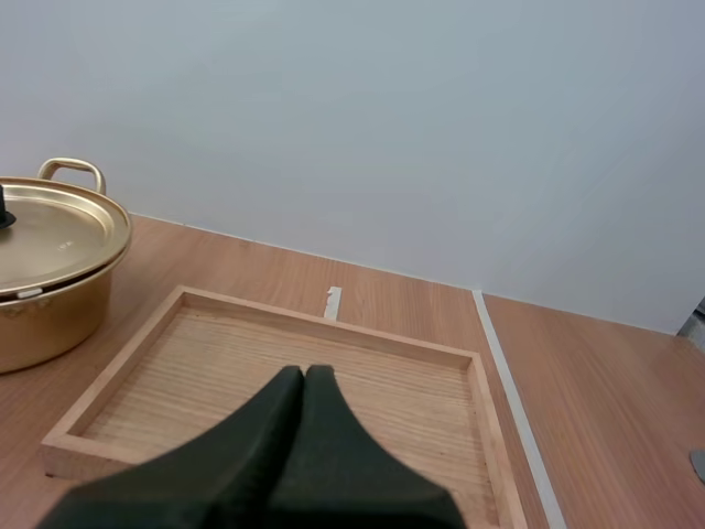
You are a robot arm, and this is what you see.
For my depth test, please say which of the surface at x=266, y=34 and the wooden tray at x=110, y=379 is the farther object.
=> The surface at x=266, y=34
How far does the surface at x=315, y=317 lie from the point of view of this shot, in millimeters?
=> 355 millimeters
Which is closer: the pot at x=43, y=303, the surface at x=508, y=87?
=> The pot at x=43, y=303
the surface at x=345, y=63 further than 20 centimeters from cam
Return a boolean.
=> True
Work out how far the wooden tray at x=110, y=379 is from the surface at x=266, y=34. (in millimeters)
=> 322 millimeters
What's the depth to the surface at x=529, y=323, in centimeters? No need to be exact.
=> 47 centimeters
